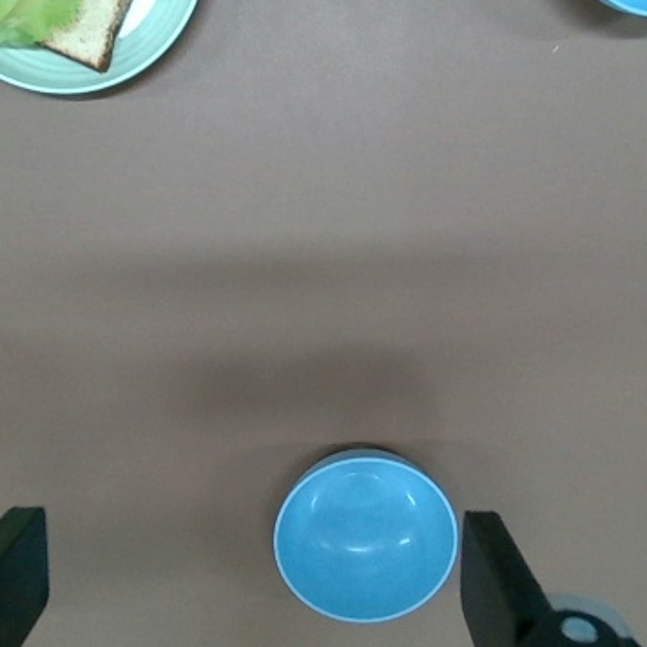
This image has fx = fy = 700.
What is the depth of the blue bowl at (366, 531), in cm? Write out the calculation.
Real size ≈ 12.9 cm
Edge pixels: (292, 490), (438, 587)
Apparent size = √((438 − 292)² + (587 − 490)²) = 175 px
Depth = focal length × real size ÷ apparent size = 700 × 12.9 ÷ 175 = 51.6 cm
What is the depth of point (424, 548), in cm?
53.7
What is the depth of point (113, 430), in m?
0.552
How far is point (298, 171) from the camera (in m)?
0.512
